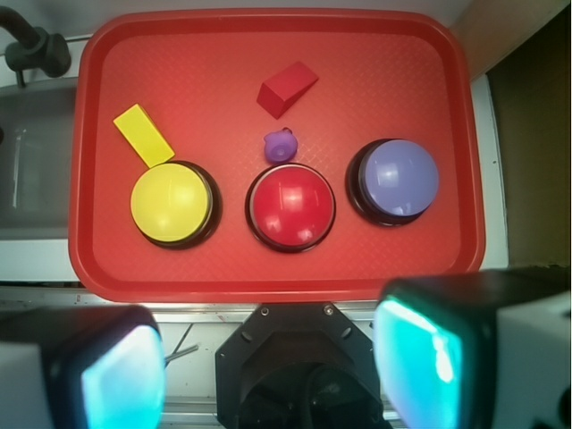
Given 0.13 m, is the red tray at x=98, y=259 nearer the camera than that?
No
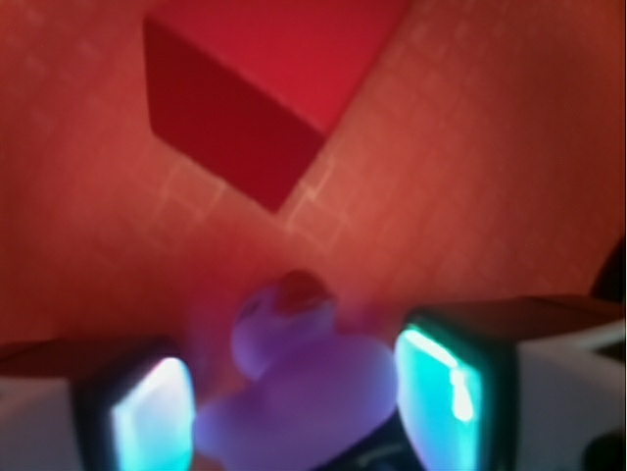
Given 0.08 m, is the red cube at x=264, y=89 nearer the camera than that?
Yes
